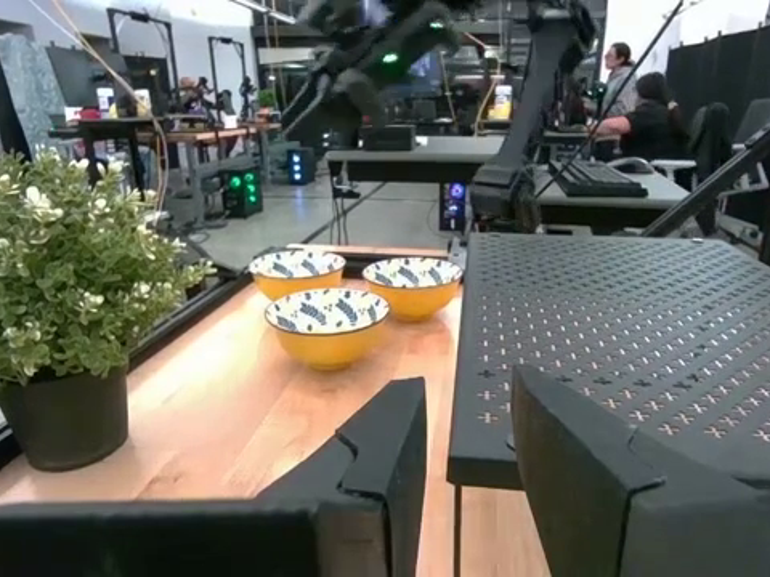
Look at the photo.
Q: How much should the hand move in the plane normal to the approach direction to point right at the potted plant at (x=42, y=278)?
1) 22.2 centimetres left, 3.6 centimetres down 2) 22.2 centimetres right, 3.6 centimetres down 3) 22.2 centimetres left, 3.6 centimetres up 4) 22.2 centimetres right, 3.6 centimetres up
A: 1) 22.2 centimetres left, 3.6 centimetres down
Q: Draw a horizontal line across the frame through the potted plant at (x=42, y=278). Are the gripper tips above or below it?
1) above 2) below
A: 2) below
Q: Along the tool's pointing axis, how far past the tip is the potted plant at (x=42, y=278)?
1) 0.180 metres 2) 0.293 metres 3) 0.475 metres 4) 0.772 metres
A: 1) 0.180 metres
